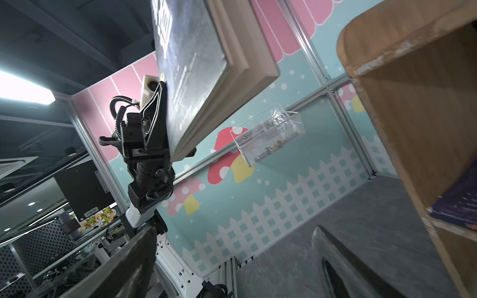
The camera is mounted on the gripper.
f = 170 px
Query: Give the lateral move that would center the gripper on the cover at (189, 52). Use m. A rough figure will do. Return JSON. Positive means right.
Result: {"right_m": -0.03}
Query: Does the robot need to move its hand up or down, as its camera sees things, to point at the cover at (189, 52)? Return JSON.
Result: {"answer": "up"}
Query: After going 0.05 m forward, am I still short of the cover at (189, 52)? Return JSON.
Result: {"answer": true}
